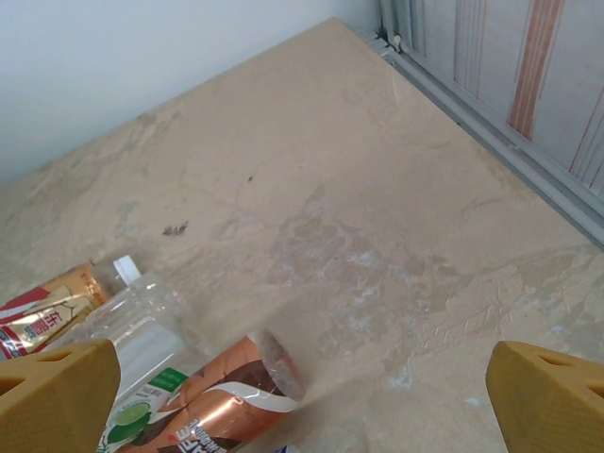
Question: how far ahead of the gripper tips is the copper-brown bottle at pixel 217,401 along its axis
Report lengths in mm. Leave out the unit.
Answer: 85

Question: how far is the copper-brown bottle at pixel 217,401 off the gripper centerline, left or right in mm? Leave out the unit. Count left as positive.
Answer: +52

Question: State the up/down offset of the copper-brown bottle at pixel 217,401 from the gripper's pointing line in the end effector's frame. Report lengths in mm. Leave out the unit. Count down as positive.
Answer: +127

